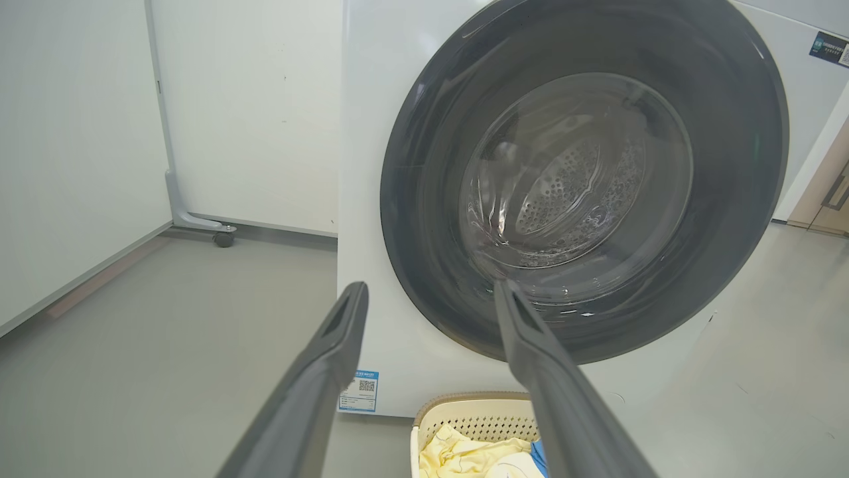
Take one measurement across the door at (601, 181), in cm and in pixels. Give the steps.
True size ≈ 39.6 cm
Endpoints: (381, 181), (782, 181)
Size in the image = 782 − 381 = 401 px
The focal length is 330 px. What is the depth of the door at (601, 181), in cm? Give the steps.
Depth = focal length × true size / size in the image = 330 × 39.6 / 401 = 32.6 cm
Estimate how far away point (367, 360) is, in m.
0.467
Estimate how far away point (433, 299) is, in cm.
39.8
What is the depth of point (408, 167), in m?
0.330
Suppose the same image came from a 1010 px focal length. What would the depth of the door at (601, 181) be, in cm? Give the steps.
Depth = focal length × true size / size in the image = 1010 × 39.6 / 401 = 99.7 cm
